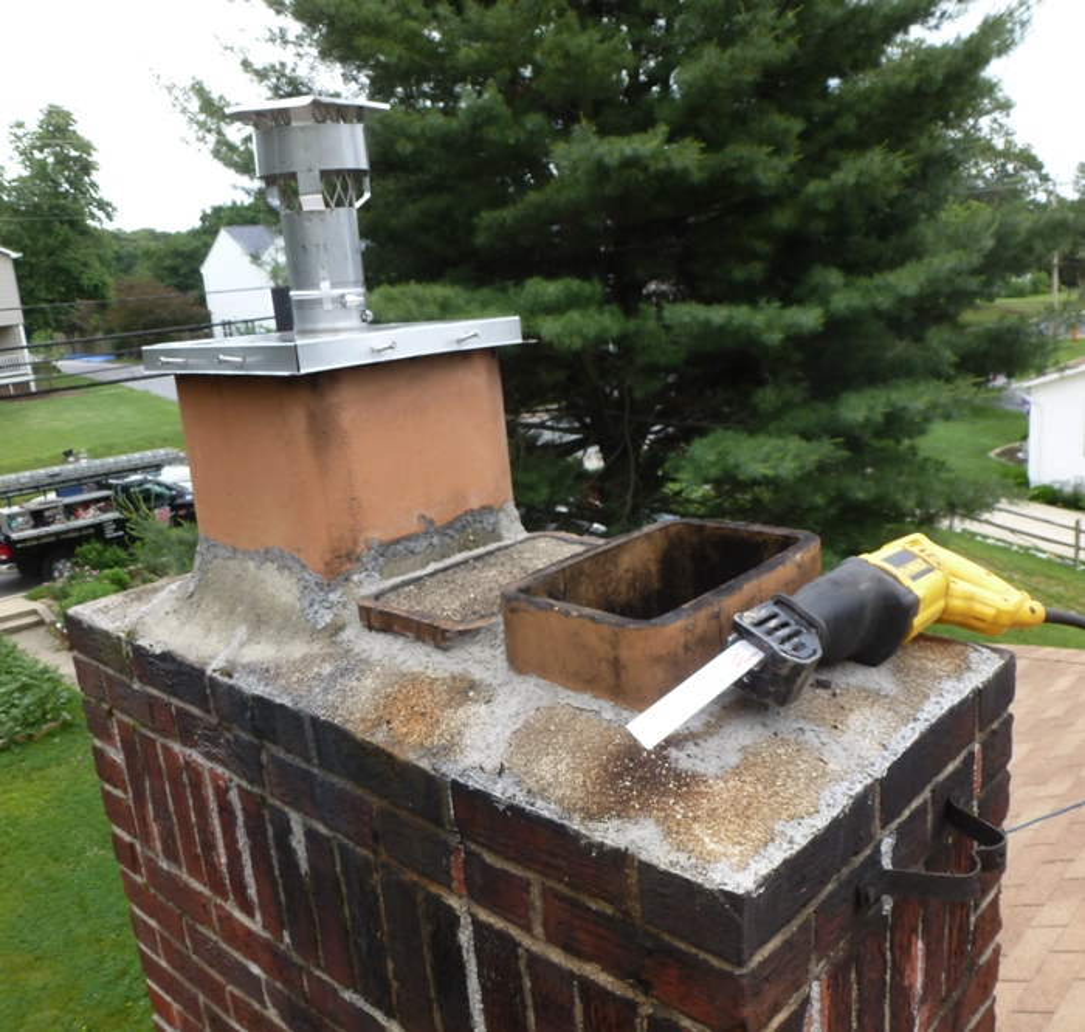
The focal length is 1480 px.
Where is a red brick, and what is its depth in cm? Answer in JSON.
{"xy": [540, 845], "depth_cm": 146.0}
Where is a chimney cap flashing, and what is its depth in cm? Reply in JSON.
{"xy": [329, 347], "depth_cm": 173.7}
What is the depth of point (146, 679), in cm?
190.9
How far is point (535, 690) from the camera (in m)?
1.618
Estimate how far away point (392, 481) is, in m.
1.884
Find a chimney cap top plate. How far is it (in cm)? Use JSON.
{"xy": [301, 106], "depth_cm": 187.7}
